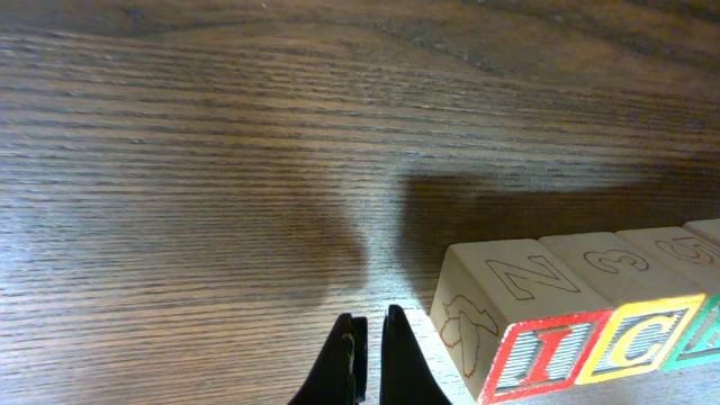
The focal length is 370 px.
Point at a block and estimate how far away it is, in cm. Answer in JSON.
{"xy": [519, 315], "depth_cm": 8.0}
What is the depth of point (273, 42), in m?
0.070
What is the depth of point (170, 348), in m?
0.098
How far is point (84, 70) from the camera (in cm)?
6.4
